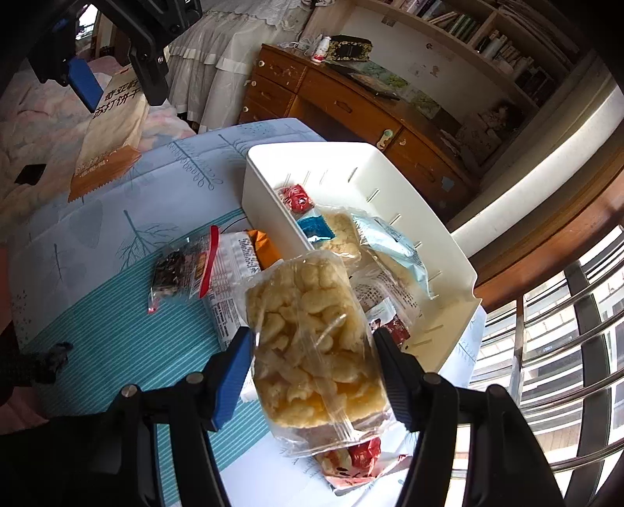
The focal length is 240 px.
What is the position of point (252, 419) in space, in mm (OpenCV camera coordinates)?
(-59, 149, 196)

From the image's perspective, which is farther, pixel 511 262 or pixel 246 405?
pixel 511 262

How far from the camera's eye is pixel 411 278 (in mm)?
282

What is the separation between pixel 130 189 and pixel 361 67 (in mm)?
1441

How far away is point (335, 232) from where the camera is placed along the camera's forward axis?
0.311 meters

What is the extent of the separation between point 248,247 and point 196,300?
0.081 metres

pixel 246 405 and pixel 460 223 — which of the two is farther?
pixel 460 223

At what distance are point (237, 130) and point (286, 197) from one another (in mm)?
230

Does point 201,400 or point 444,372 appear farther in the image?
point 444,372

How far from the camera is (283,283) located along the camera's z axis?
0.425 ft

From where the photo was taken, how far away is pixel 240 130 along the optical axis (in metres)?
0.405

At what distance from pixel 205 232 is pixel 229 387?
0.786 ft

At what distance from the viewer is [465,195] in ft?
2.263

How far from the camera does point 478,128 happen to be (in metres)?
0.791

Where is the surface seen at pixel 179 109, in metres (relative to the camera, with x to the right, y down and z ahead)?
(-0.918, -1.097, 1.188)

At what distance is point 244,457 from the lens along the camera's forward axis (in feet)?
0.566

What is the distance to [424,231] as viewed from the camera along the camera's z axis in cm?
36.0

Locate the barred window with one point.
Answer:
(566, 332)
